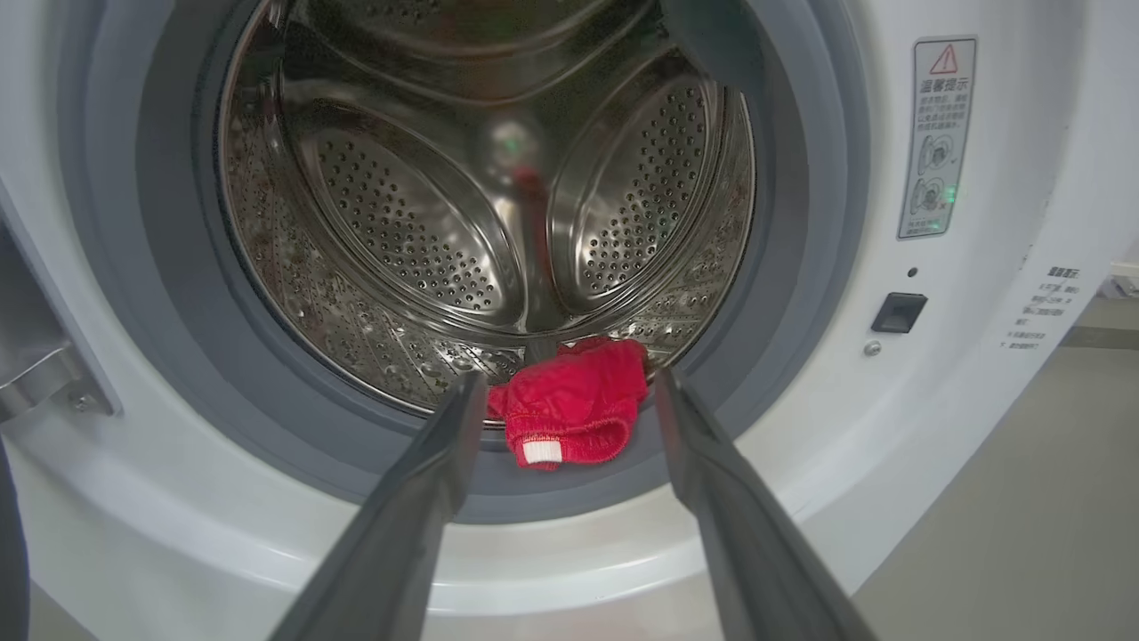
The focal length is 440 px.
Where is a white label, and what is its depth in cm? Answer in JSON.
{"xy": [943, 56], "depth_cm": 16.2}
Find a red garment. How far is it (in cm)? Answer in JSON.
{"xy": [567, 401], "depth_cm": 31.7}
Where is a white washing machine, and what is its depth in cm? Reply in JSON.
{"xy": [199, 464], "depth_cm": 24.4}
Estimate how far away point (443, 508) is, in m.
0.08
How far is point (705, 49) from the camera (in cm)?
19.3
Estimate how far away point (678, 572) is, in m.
0.32
